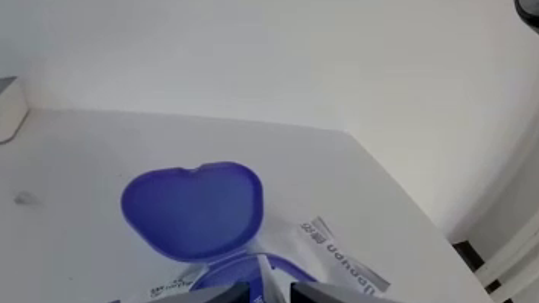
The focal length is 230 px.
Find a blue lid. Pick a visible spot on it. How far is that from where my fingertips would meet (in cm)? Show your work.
Where the fingertips would meet: pixel (278, 278), depth ≈ 11.0 cm
Blue lid: pixel (198, 215), depth ≈ 15.7 cm
Ahead = object depth - fingertip depth = 15.7 - 11.0 = 4.7 cm
Right of the fingertips ≈ -5.3 cm
Down from the fingertips ≈ -2.3 cm
Straight-line distance = sqrt(ahead^2 + right^2 + down^2) = sqrt(4.7^2 + (-5.3)^2 + (-2.3)^2) = 7.4 cm
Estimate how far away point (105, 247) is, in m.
0.170
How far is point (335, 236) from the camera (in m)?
0.229
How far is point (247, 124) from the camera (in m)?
0.421
